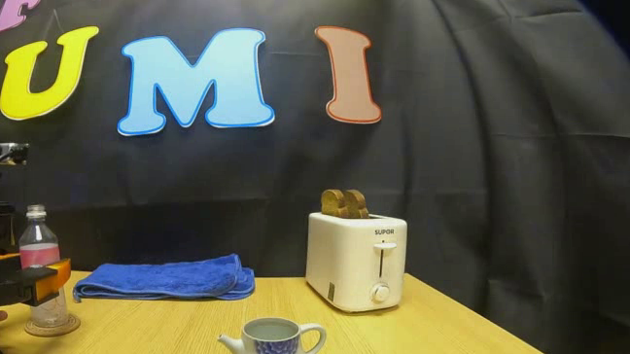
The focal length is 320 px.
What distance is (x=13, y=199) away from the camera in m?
0.499

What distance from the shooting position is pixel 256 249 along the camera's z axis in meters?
0.673

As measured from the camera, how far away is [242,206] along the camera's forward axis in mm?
671

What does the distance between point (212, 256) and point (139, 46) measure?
627 millimetres

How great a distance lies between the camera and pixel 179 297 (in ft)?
1.569

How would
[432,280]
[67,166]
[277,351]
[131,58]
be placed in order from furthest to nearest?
[432,280]
[131,58]
[67,166]
[277,351]

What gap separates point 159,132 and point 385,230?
1.711 feet

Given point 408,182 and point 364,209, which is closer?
point 364,209

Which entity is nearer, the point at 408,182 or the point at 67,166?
the point at 67,166

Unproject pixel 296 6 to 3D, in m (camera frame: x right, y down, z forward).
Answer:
(-0.004, -0.553, 0.776)

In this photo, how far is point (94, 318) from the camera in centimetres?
34.1

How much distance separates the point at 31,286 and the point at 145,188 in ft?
1.445

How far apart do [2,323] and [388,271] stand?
0.635m

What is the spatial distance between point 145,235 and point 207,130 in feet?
1.009

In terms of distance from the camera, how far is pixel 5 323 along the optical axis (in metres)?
0.241

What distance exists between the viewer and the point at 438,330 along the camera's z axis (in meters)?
0.398

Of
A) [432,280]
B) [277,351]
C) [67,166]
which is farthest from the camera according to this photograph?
[432,280]

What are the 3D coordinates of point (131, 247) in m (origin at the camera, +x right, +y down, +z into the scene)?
(-0.410, 0.175, 0.598)

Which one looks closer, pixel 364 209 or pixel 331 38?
pixel 364 209

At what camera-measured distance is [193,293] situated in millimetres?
489

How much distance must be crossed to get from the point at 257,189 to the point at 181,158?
0.612ft

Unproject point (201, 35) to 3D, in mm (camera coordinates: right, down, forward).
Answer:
(-247, -423, 691)

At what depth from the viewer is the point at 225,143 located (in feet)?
2.205
